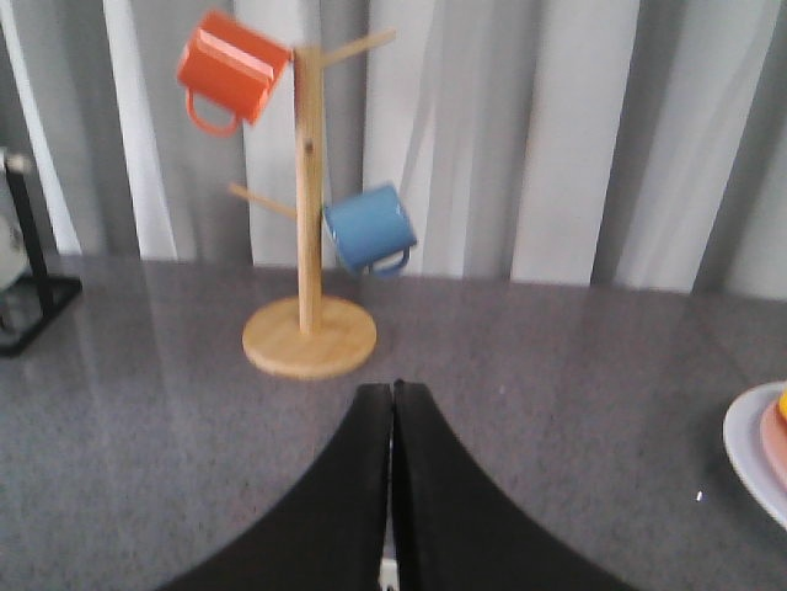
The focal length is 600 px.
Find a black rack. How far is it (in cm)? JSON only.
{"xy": [39, 294], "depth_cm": 58.7}
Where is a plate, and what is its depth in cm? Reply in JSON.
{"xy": [744, 413], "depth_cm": 50.1}
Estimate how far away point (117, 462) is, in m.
0.46
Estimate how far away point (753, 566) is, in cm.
41.6
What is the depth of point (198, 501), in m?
0.44
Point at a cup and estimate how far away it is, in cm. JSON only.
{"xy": [370, 228], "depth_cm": 52.2}
